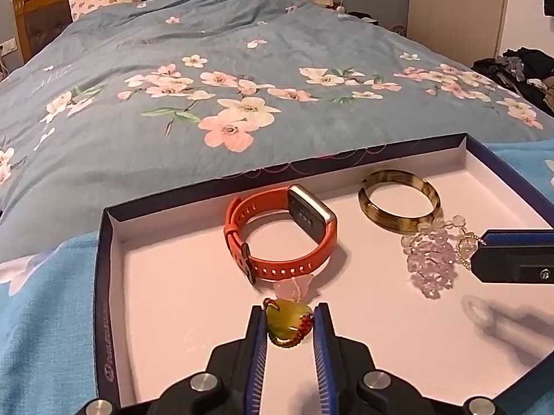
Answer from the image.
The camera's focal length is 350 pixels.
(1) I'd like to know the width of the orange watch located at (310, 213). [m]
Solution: 0.065 metres.
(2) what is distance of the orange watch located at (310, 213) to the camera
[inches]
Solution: 8.3 inches.
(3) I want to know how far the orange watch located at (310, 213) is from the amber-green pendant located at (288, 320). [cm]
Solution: 9.8 centimetres.
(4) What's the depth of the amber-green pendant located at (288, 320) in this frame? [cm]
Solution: 12.4 centimetres.
